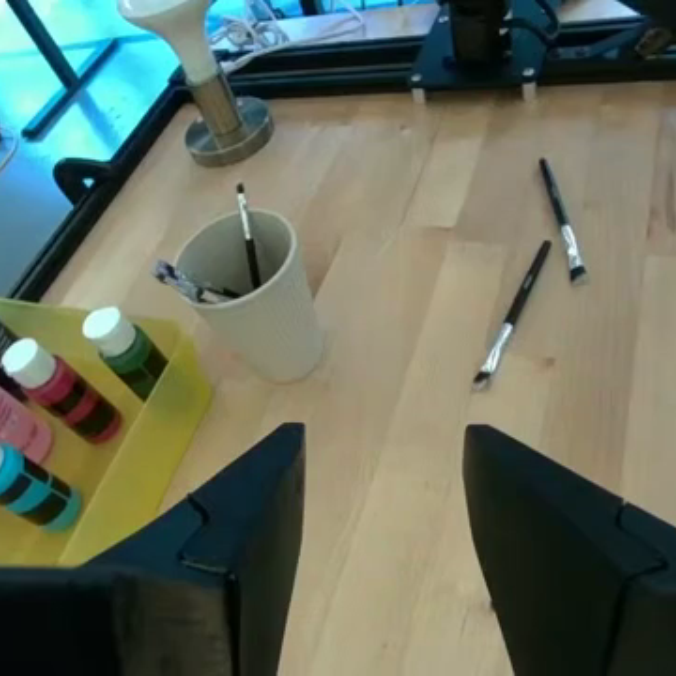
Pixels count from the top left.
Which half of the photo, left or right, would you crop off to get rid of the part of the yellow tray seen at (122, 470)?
left
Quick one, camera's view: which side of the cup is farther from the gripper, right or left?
left
